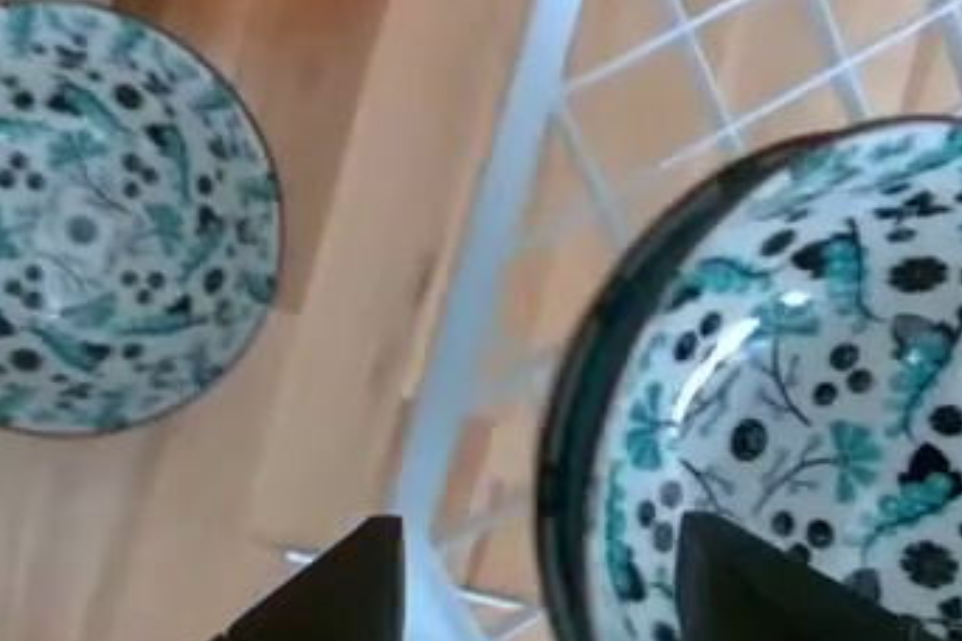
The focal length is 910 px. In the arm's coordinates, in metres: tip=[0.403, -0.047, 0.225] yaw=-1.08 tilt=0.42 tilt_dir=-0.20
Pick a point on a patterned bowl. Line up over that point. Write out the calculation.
Patterned bowl: at (57, 229)
Going straight down, the gripper lands at: (407, 471)
Gap right in the image ≈ -0.086 m
Gap up in the image ≈ 0.065 m
Image right, in the arm's axes = (cos(yaw), sin(yaw)) = (cos(-1.08), sin(-1.08)) = (0.471, -0.882)
Image up, in the arm's axes = (-sin(yaw), cos(yaw)) = (0.882, 0.471)
Move = gap right × image right + gap up × image up = -0.086 × (0.471, -0.882) + 0.065 × (0.882, 0.471) = (0.017, 0.106) m
Target = tip + move = (0.403, -0.047) + (0.017, 0.106) = (0.420, 0.059) m
Distance to move = √(0.017² + 0.106²) = 0.107 m
Lined up before the move (within 0.02 m)? 0.107 ≥ 0.02, so no
